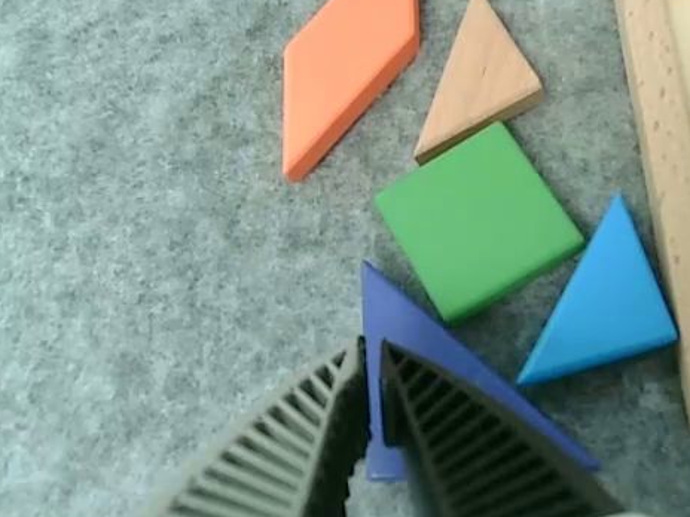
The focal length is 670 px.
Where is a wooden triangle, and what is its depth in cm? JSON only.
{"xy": [479, 77], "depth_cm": 16.2}
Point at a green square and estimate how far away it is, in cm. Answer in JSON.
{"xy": [479, 219], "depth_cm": 14.9}
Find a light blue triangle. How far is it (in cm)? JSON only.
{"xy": [603, 297], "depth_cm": 13.7}
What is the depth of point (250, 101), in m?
0.178
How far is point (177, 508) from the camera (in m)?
0.085
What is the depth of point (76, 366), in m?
0.163
